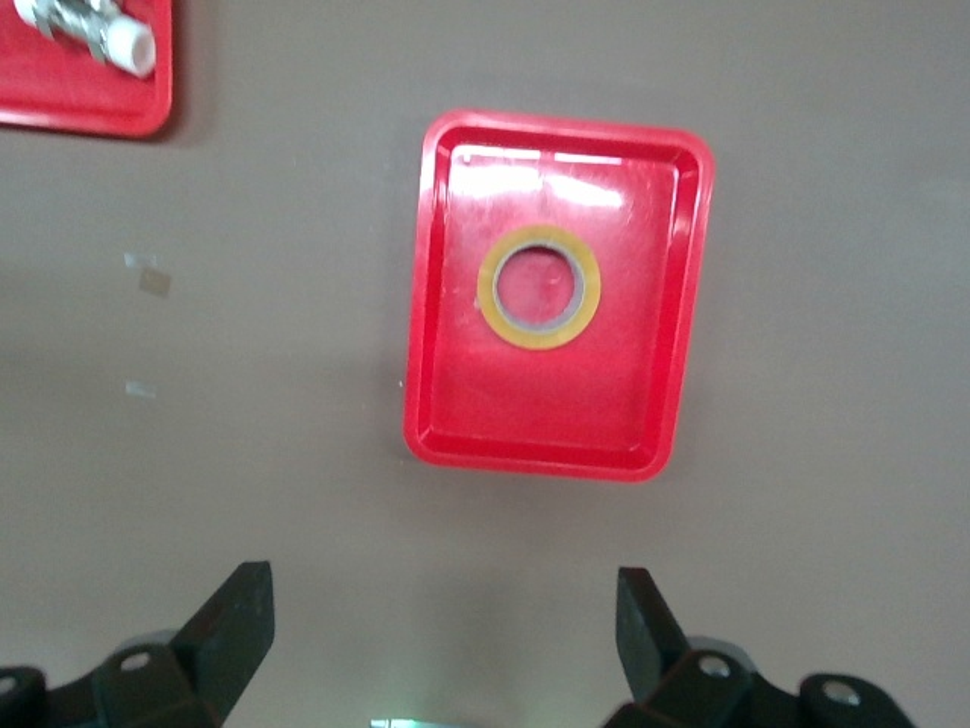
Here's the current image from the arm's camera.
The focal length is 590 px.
Prompt: If I drew a straight line from the tray located at (x=456, y=411) to the roll located at (x=538, y=287), how long would it be?
Response: 15.0 centimeters.

Prompt: Width across the roll, please.
Response: 11.8 centimeters.

